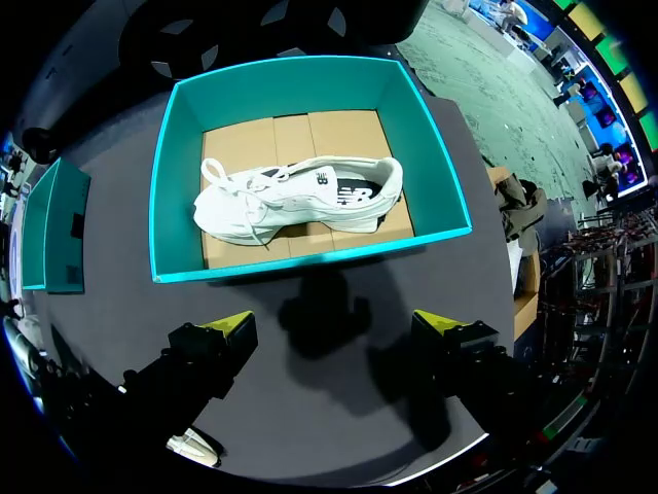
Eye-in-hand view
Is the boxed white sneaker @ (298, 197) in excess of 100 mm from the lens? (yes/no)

Yes.

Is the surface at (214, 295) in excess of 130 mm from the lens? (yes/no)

Yes.

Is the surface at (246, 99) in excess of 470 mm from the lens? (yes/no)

No.

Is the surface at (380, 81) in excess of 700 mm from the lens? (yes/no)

No.

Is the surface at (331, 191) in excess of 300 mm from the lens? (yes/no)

No.

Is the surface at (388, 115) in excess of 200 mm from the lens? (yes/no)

Yes.

